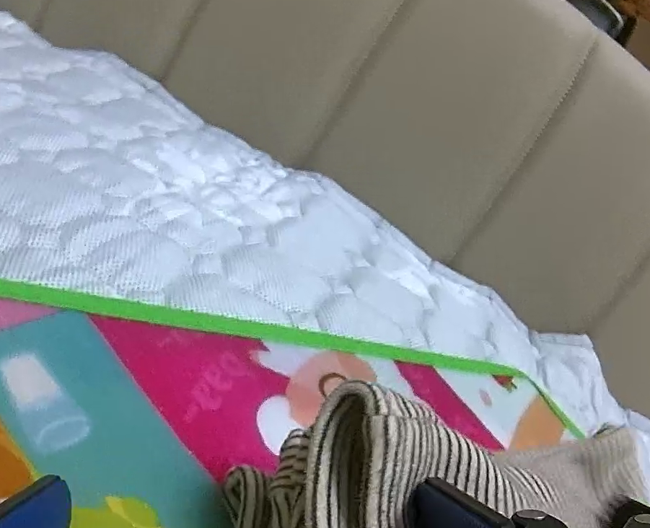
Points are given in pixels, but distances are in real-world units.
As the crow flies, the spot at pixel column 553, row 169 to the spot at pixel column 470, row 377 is 274 mm.
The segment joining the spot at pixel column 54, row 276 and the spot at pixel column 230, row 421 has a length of 107 mm.
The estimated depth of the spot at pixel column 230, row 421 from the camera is 213 mm.
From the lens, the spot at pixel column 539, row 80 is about 499 mm away.
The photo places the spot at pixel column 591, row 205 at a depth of 526 mm.
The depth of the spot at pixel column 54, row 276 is 230 mm.
